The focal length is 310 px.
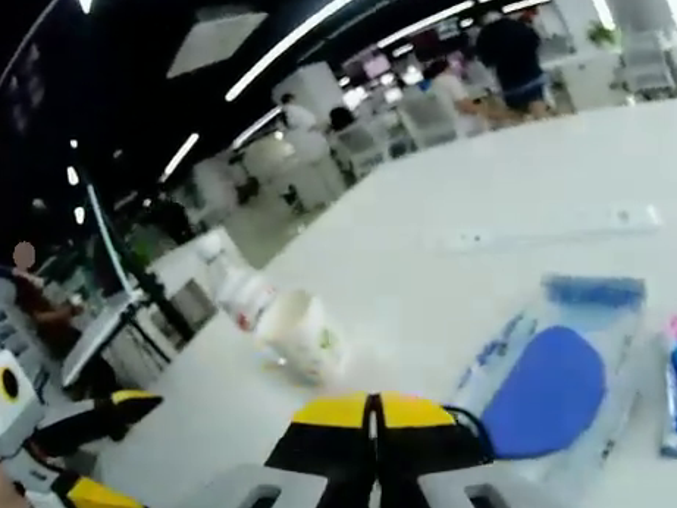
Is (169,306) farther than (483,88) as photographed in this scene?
No

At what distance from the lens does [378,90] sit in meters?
3.244

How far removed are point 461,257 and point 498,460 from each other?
258 millimetres

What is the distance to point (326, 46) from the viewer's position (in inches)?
188.07

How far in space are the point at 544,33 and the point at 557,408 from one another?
5555 mm

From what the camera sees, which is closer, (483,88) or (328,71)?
(483,88)

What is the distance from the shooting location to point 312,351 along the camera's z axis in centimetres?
27.8

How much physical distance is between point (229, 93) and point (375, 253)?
5.409 m

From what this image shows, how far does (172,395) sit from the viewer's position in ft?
1.409

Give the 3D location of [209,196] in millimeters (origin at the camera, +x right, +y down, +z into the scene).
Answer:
(-2406, -1061, 5358)

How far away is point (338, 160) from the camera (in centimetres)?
361.0

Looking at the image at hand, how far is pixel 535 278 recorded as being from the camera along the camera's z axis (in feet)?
0.865

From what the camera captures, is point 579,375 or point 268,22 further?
point 268,22

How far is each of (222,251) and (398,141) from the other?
3002 millimetres

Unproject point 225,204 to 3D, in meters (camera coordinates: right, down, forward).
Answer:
(-2.111, -0.905, 5.484)

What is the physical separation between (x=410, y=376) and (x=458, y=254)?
0.185 meters

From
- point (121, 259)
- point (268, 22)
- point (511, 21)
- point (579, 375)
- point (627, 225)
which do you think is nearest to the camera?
point (579, 375)

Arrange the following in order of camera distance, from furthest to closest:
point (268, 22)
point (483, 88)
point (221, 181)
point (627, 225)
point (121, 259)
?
point (221, 181) → point (268, 22) → point (483, 88) → point (121, 259) → point (627, 225)

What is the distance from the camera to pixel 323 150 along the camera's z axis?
3464 millimetres

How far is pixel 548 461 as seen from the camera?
120mm

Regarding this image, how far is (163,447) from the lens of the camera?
0.320 metres

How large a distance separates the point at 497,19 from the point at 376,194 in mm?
2091

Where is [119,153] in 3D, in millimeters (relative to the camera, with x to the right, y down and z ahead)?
(-3377, -1506, 3711)
